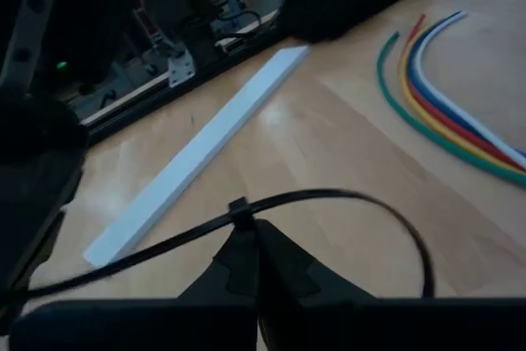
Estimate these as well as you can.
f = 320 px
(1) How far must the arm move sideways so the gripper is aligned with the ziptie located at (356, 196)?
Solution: It's 8.4cm to the right.
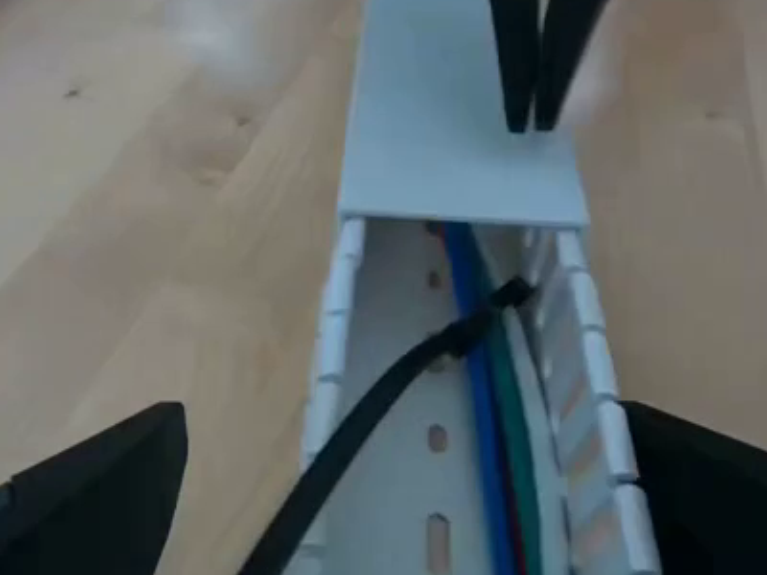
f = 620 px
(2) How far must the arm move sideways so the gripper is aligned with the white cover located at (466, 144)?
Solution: It's 1.5cm to the right.
